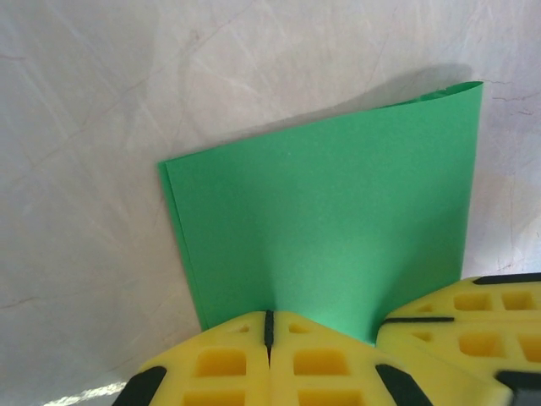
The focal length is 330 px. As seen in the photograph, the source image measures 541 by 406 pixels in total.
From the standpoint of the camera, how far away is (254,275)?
0.279 ft

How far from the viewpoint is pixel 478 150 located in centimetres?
11.5

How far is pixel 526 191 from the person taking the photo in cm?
14.5

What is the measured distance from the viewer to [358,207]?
93 mm

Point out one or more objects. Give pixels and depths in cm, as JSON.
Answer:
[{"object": "sheet", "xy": [317, 220], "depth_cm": 8.8}]

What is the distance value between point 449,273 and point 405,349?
0.131 ft

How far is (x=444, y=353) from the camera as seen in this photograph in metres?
0.088

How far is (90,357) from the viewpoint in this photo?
0.072 metres

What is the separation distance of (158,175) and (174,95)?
0.016 meters

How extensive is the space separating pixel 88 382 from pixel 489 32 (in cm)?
14.1

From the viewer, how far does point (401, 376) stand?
59 mm

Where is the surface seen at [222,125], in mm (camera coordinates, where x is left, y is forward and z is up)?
(9, 68, 16)

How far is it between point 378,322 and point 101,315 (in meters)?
0.088

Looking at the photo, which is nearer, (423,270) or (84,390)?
(84,390)

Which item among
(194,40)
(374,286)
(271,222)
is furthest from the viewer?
(374,286)

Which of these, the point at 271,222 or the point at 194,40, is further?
the point at 271,222

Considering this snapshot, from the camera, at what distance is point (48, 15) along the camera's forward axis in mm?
49

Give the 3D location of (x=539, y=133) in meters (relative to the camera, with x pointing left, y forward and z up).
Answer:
(-0.110, 0.132, 0.028)
